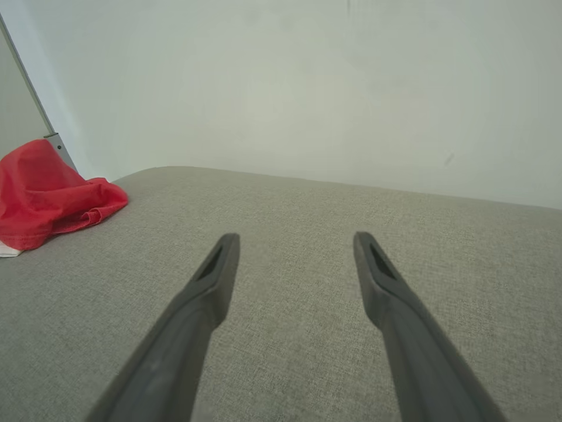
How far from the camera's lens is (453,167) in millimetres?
441

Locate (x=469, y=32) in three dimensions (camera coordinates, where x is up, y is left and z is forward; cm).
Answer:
(24.1, -25.4, 35.7)

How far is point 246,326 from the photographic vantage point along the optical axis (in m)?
0.20

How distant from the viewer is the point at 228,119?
630 millimetres

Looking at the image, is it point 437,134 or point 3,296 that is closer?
point 3,296

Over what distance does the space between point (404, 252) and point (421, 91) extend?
0.993 ft

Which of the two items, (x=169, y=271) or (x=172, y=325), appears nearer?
(x=172, y=325)

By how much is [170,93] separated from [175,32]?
13.3 centimetres

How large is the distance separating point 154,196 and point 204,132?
304mm

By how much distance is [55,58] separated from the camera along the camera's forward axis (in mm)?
847

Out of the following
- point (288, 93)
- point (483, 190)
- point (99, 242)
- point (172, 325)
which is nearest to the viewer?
point (172, 325)

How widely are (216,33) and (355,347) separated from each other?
1.958 ft

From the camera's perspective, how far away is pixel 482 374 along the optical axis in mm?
145

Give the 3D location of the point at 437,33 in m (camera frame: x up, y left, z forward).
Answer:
(0.249, -0.218, 0.377)

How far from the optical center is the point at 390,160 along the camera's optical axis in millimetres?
491

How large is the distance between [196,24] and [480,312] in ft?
2.15

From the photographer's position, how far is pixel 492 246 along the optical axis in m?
0.23

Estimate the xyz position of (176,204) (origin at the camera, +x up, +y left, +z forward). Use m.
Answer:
(0.008, 0.135, 0.384)

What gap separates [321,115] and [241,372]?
449 millimetres

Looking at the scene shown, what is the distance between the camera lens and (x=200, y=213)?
351 millimetres

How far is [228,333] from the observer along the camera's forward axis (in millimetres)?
197

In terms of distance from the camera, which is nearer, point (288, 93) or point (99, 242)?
point (99, 242)

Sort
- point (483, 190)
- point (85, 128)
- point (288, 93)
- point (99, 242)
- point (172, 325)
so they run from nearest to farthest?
point (172, 325), point (99, 242), point (483, 190), point (288, 93), point (85, 128)
